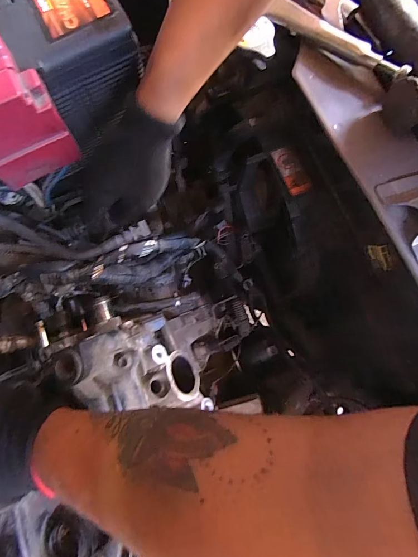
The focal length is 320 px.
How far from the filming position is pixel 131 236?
34.4cm

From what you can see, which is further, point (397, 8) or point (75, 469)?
point (397, 8)

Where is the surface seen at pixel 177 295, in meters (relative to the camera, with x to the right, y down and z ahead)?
(-0.052, 0.020, 0.464)

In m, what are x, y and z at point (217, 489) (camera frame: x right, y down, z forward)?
(0.001, 0.092, 0.160)

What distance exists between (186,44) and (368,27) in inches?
7.95

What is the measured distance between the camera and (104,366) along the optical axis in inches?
12.09

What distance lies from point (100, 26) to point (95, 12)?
0.047 ft

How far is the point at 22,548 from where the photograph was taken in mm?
290

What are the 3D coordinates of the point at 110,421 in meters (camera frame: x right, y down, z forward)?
(-0.070, 0.093, 0.224)

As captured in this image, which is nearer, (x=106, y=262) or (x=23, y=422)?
(x=23, y=422)

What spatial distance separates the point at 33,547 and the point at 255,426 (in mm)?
258

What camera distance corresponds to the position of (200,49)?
227 millimetres

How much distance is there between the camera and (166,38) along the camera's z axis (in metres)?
0.22

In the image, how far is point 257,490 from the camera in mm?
154

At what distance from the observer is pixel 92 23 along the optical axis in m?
0.23

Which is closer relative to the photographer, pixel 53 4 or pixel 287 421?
pixel 287 421

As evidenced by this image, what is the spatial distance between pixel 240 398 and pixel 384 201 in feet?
1.24

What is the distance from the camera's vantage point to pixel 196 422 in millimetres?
199

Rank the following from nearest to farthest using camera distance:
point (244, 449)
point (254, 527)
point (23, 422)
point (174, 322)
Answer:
1. point (254, 527)
2. point (244, 449)
3. point (23, 422)
4. point (174, 322)

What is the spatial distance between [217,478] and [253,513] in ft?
0.07

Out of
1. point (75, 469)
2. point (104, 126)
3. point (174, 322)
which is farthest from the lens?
point (174, 322)

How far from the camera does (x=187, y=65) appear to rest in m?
0.23

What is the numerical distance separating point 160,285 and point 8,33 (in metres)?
0.38
